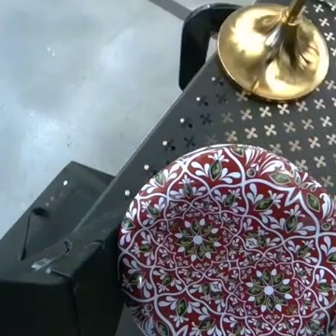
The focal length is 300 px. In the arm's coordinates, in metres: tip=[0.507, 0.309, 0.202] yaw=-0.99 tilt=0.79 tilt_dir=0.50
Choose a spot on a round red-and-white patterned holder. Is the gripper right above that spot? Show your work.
Round red-and-white patterned holder: at (237, 244)
Where the gripper would land: (229, 224)
Offset right in the picture ~ -0.003 m
Offset up in the picture ~ -0.014 m
Picture right, in the arm's axes = (cos(yaw), sin(yaw)) = (cos(-0.99), sin(-0.99)) = (0.549, -0.836)
Picture up, in the arm's axes = (-sin(yaw), cos(yaw)) = (0.836, 0.549)
Move = offset right * picture right + offset up * picture up = -0.003 * (0.549, -0.836) + (-0.014) * (0.836, 0.549) = (-0.013, -0.005) m
Target = tip + move = (0.507, 0.309) + (-0.013, -0.005) = (0.494, 0.304) m
Length of the move = sqrt((-0.013)**2 + (-0.005)**2) = 0.014 m
Lined up (within 0.02 m)? 0.014 < 0.02, so yes
